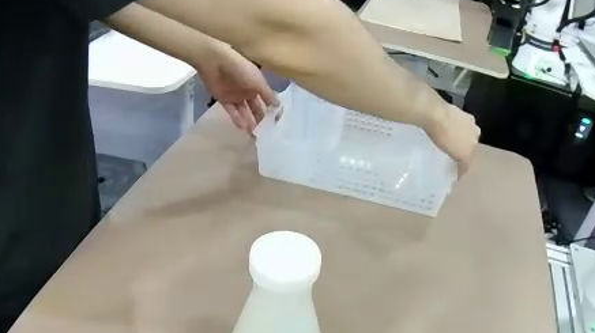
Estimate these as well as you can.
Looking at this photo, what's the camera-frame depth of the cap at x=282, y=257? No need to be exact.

Close to 14 in.

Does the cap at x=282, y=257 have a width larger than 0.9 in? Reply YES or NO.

YES.

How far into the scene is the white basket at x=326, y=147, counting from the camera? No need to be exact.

Close to 26 in.

